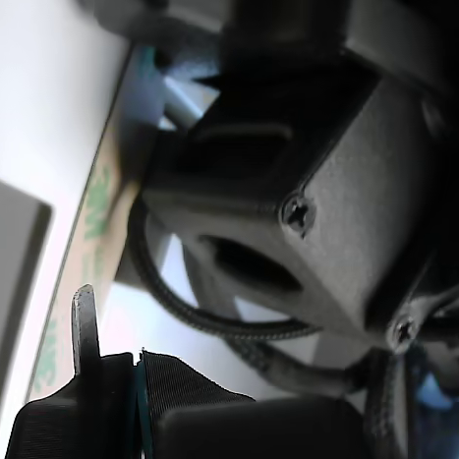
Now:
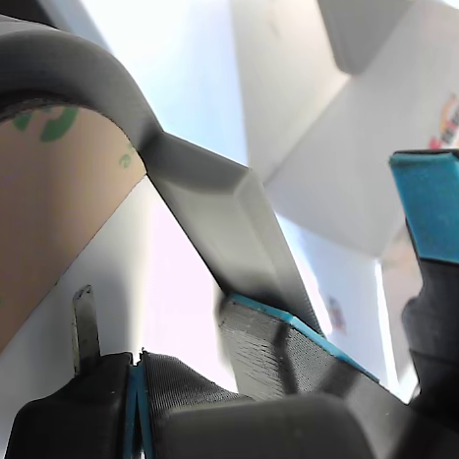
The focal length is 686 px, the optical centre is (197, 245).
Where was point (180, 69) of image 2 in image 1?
out of view
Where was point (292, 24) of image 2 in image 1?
out of view
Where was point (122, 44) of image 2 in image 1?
out of view
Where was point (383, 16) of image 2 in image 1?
out of view
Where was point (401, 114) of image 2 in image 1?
out of view
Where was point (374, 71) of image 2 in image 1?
out of view
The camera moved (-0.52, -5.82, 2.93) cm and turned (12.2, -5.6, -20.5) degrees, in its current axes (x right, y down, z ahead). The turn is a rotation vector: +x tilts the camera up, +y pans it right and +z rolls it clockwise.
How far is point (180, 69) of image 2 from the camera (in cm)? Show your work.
In image 1: out of view, so can't triangulate
Estimated depth ≈ 25.4 cm
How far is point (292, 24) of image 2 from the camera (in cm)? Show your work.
In image 1: out of view, so can't triangulate
Estimated depth ≈ 29.5 cm
